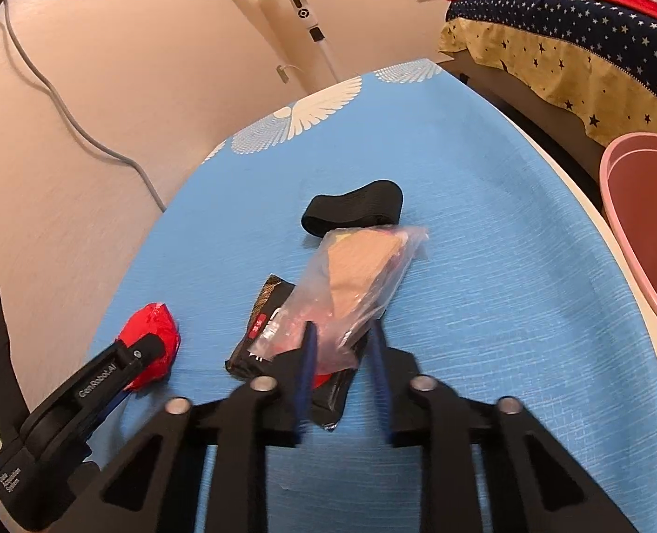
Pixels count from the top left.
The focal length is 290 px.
Not the pixel distance, the real one: how far is the spot at x=207, y=345 from the spot at x=108, y=154 (cm)? Roughly is fine. Number only.
34
What is the Euclidean distance between the spot at x=114, y=207 and the spot at x=448, y=59 (cm)? Roughly is fine. Number only.
157
Need depth of the spot at x=440, y=223 from the camera. I need it in cm. Roughly is fine. Number only.
16
Please report the distance between the lens and the spot at x=281, y=192. I need it in cm. Roughly is fine. Number only.
27
